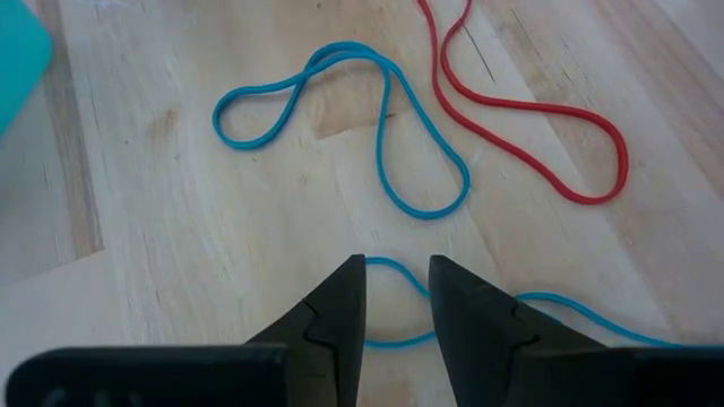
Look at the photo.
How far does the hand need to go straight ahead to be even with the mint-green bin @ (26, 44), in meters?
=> Moving straight along its axis, the tool tip reaches the level of the mint-green bin @ (26, 44) after 0.062 meters.
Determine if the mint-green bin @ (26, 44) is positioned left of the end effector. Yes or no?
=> Yes.
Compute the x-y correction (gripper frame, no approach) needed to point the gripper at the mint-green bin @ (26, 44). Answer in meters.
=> In the end effector's frame, pointing the fingers straight at the mint-green bin @ (26, 44) calls for a shift of 0.146 meters to the left and 0.067 meters up.
